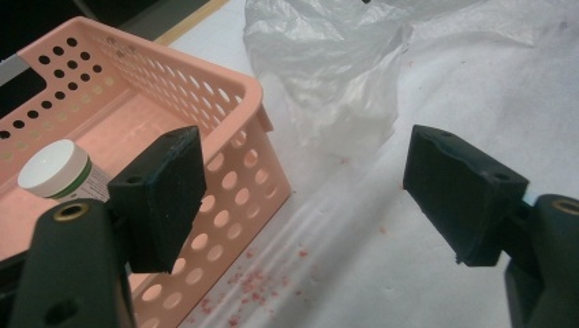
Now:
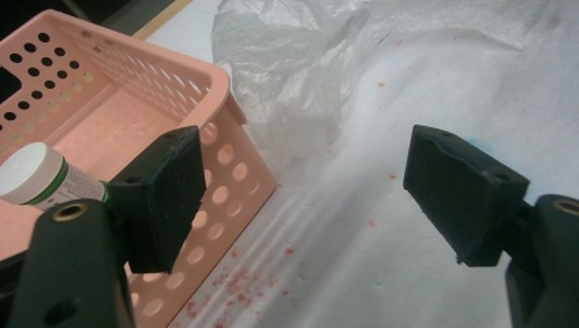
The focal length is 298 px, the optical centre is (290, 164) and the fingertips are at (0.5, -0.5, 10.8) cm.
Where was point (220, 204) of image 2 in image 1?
[241, 205]
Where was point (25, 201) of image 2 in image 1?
[51, 195]
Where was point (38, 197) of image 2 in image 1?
[63, 191]
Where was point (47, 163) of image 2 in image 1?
[74, 159]
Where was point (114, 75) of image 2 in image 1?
[134, 80]
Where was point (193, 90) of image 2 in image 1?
[221, 98]
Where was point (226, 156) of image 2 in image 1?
[250, 160]
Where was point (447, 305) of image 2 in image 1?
[453, 308]
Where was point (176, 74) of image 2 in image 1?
[206, 82]
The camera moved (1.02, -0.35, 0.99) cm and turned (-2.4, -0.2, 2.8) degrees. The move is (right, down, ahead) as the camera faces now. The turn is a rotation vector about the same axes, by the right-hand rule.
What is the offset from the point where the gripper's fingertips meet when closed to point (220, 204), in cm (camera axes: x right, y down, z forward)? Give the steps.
In image 1: (241, 205)
Lens distortion: small
With the camera's turn undone = (241, 205) rotated by (2.4, 0.2, -2.8) degrees = (244, 195)
Shift in x = 244 - 220 = 24 px
Pixels from centre = 244 - 290 = -46 px
Depth = (focal length * move right - pixels from centre * move ahead) / shift = (298 * 1.02 - (-46) * 0.99) / 24 = (303.96 - (-45.54)) / 24 = 349.5 / 24 = 14.6 cm
Right of the camera = (x - centre x) * depth / focal length = (220 - 290) * 14.6 / 298 = -3.4 cm
Down from the camera = (y - centre y) * depth / focal length = (204 - 164) * 14.6 / 298 = 2.0 cm
Offset = (right, down, depth) - fingertips = (-3.4, 2.0, 14.6) - (0.5, -0.5, 10.8) = (-3.9, 2.5, 3.8) cm
Is that point where the fingertips would close? no
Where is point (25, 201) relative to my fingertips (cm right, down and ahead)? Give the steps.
In image 1: (51, 195)
Lens distortion: small
With the camera's turn undone = (51, 195) rotated by (2.4, 0.2, -2.8) degrees = (55, 194)
Shift in x = 55 - 25 = 30 px
Pixels from centre = 55 - 290 = -235 px
Depth = (focal length * move right - pixels from centre * move ahead) / shift = (298 * 1.02 - (-235) * 0.99) / 30 = (303.96 - (-232.65)) / 30 = 536.61 / 30 = 17.9 cm
Right of the camera: about -16.1 cm
Down from the camera: about 2.2 cm
Offset = (right, down, depth) - fingertips = (-16.1, 2.2, 17.9) - (0.5, -0.5, 10.8) = (-16.6, 2.7, 7.1) cm
Is that point where the fingertips would close? no
